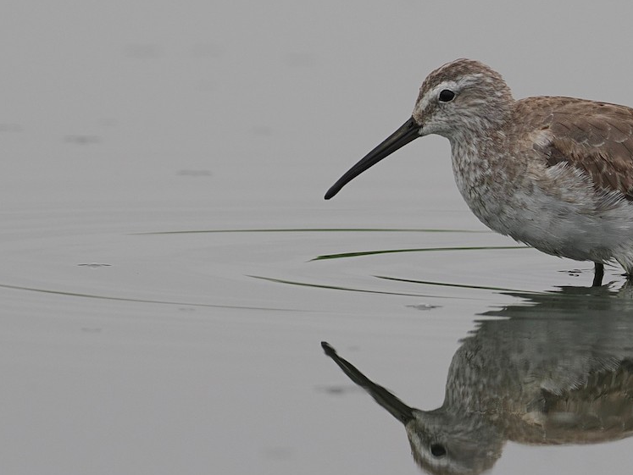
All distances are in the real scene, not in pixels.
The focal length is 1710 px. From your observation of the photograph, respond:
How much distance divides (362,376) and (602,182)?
3.63 m

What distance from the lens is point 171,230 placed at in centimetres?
1338

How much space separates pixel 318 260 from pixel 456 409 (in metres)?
3.87

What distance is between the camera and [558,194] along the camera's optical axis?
12.1 meters

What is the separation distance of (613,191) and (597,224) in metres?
0.28

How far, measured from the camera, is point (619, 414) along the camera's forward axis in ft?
29.0

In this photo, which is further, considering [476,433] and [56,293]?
[56,293]

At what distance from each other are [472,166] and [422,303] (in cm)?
174

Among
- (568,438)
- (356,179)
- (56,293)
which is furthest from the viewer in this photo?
(356,179)

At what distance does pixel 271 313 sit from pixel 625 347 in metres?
2.20

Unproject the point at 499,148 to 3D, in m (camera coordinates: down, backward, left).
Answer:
(-0.65, -12.47, -1.34)

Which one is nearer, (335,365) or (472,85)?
(335,365)

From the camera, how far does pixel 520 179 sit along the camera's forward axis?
1219cm

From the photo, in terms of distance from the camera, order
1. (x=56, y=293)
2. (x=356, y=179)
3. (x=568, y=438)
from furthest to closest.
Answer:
(x=356, y=179) → (x=56, y=293) → (x=568, y=438)

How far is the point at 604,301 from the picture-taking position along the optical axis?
38.4 feet

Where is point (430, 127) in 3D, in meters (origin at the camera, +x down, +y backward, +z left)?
(-0.84, -13.05, -0.87)

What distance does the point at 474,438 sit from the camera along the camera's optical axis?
27.7 feet

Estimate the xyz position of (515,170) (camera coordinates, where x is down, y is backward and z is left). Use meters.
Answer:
(-0.48, -12.24, -1.43)

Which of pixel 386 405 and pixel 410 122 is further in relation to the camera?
pixel 410 122

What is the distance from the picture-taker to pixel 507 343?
10.2 meters

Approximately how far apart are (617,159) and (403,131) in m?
1.70

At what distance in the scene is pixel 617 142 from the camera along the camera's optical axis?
1258 cm

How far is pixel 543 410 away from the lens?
349 inches
